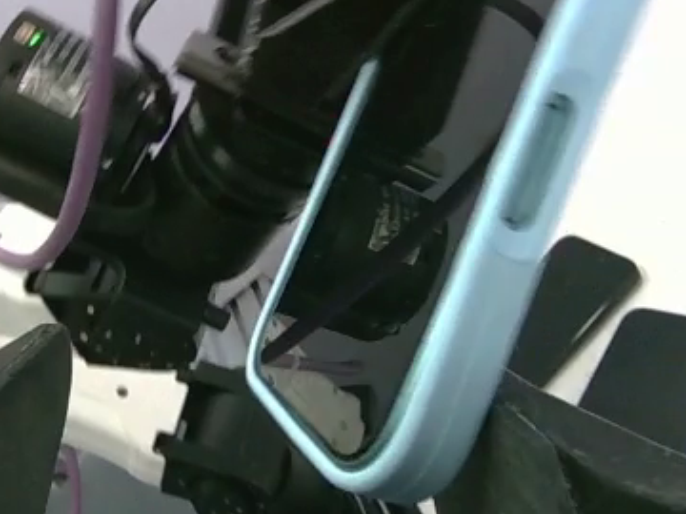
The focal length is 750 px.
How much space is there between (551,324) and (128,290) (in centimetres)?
31.8

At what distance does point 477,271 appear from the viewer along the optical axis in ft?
0.35

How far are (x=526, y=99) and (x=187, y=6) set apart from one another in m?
0.56

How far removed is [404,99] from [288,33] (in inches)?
1.25

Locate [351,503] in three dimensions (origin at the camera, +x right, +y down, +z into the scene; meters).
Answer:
(0.005, 0.167, 0.513)

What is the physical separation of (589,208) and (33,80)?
17.11 inches

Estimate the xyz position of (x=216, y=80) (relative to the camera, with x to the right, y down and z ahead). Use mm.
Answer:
(-32, -44, 185)

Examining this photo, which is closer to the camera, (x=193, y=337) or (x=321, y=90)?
(x=321, y=90)

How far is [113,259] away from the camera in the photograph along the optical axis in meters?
0.29

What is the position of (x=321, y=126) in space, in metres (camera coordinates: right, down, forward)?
(-0.006, -0.033, 0.190)

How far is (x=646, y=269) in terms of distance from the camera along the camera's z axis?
1.664 ft

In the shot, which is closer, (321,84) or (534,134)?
(534,134)

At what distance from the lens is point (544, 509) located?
0.296ft

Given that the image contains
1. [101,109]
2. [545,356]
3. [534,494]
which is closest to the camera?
[534,494]

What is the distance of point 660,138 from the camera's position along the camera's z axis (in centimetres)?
57.2

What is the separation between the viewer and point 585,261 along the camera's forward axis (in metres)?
0.53

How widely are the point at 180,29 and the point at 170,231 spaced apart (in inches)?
15.71

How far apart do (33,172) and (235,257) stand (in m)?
0.08

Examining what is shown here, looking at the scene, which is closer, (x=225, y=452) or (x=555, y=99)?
(x=555, y=99)

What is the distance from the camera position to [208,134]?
0.24m

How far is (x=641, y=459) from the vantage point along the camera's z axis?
3.45 inches

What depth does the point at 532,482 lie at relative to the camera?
9.4 cm

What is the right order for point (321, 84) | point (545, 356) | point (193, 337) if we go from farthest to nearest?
point (545, 356) → point (193, 337) → point (321, 84)
